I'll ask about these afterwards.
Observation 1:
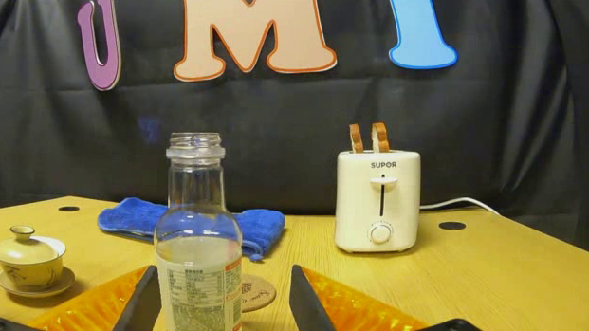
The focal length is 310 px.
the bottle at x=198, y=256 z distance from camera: 17.0 cm
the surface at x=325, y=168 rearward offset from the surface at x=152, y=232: 21.5 cm
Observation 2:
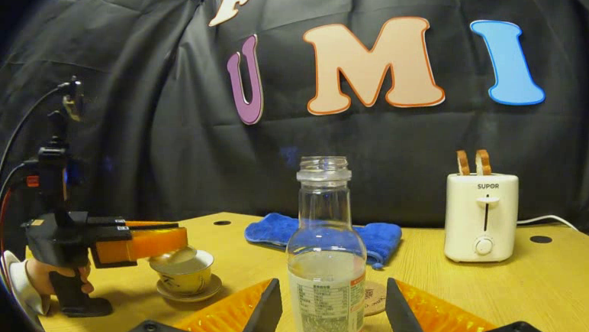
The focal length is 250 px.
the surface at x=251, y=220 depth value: 77.4 cm
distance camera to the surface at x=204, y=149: 97.5 cm
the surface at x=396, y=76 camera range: 54.9 cm
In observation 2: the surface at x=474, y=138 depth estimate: 45.8 cm
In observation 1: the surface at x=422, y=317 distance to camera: 24.2 cm
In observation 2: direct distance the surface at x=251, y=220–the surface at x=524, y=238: 77.4 cm
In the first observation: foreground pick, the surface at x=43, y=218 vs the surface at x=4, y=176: the surface at x=43, y=218
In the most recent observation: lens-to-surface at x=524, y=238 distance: 32.0 cm
